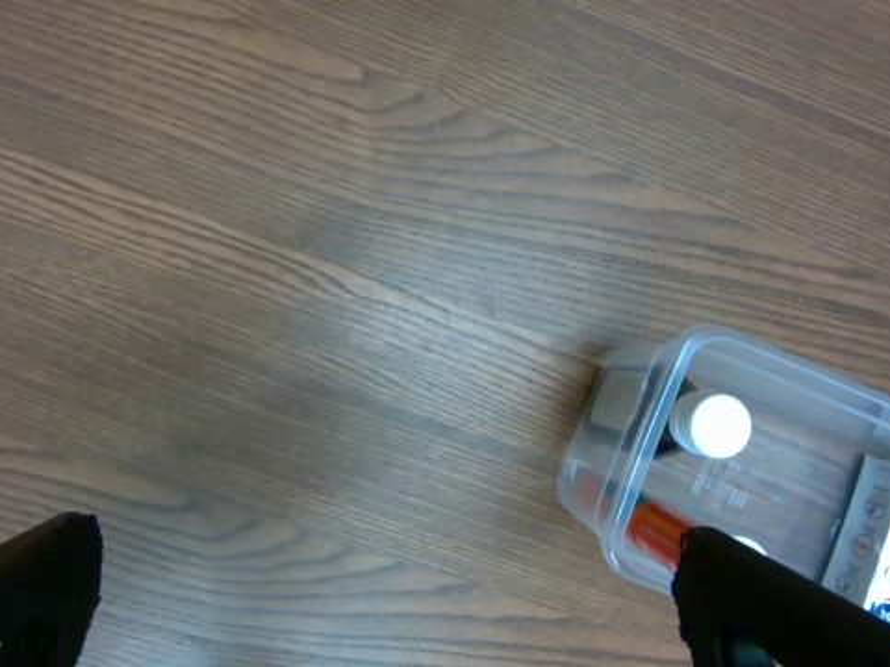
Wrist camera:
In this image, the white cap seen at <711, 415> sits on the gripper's right.
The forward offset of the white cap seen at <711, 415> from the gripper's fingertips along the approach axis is 0.159 m.
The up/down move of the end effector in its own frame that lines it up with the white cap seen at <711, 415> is 0.082 m down.
